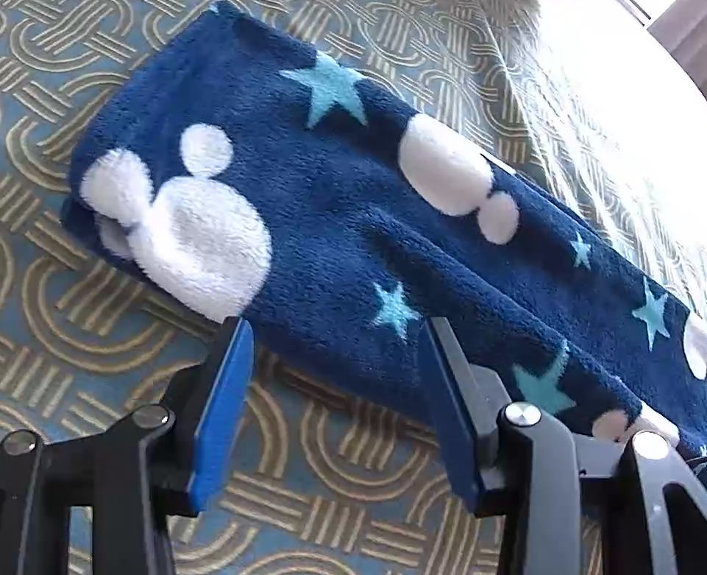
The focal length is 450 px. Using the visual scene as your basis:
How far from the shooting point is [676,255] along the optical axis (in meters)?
0.410

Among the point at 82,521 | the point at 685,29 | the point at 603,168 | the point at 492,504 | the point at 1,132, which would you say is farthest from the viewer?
the point at 685,29

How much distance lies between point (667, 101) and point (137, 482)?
1082 millimetres

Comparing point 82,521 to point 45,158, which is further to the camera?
point 45,158

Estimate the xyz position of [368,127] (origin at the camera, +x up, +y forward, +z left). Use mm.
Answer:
(83, 225, -8)

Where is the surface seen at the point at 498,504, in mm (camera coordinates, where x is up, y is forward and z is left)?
(-39, 70, -25)

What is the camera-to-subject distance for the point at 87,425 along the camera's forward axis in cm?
14.3

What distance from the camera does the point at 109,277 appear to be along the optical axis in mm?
168

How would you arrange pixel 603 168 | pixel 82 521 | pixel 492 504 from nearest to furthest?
pixel 492 504
pixel 82 521
pixel 603 168

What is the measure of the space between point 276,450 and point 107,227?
111 millimetres

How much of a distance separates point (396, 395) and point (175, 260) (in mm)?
99

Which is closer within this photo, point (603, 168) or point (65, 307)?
point (65, 307)

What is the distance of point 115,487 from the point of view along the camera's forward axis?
6.3cm

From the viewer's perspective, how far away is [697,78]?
5.727 ft

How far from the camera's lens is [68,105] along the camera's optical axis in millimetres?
185

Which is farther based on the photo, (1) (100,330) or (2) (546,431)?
(1) (100,330)

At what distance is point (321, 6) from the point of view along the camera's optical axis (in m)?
0.307

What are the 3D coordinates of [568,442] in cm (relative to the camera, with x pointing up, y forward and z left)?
(-2.9, 7.3, -3.9)

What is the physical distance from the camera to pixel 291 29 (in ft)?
0.905

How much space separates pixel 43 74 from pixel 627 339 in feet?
1.318

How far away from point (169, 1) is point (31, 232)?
0.623ft

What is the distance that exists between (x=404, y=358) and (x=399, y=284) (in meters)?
0.032

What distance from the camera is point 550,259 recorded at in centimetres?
26.0
